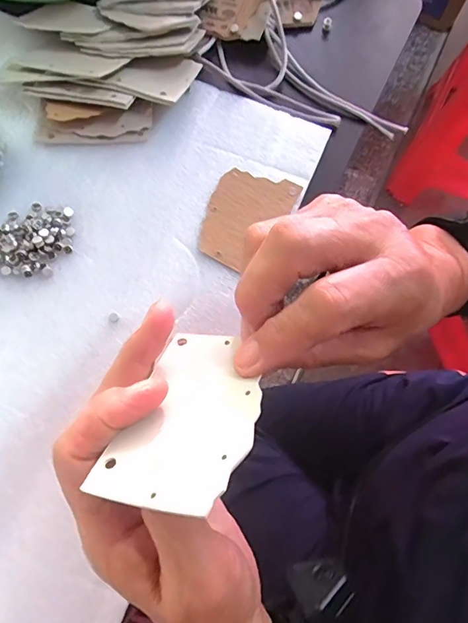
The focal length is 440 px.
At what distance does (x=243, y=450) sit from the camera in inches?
6.06

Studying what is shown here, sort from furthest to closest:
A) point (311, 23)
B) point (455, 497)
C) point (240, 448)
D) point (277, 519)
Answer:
point (277, 519) → point (311, 23) → point (455, 497) → point (240, 448)

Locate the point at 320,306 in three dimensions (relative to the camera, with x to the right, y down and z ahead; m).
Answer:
(0.032, -0.002, 0.164)

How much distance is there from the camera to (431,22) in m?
1.325

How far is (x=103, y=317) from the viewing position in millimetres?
293

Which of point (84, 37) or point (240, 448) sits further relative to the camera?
point (84, 37)

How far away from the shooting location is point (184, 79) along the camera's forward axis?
33.0 centimetres

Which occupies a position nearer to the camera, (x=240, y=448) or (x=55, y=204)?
(x=240, y=448)

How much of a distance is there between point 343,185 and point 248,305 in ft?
3.571

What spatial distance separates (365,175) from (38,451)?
113.2 cm

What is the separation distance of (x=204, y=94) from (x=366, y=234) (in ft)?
0.747

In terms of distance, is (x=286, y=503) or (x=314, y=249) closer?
(x=314, y=249)

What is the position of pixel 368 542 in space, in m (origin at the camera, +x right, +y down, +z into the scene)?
(0.103, 0.177, 0.335)

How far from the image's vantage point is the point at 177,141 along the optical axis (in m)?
0.329

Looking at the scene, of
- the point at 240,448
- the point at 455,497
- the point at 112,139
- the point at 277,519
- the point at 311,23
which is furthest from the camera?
the point at 277,519

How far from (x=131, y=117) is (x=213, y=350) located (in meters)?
0.218

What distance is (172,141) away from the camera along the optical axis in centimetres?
32.9

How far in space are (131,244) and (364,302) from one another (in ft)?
0.633

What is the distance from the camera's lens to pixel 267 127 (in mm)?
334

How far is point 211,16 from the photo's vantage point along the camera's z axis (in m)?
0.363

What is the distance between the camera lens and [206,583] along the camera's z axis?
159 millimetres

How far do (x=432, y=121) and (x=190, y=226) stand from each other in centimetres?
116.7

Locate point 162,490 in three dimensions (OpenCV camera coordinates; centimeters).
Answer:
(-2.4, 6.1, 15.0)
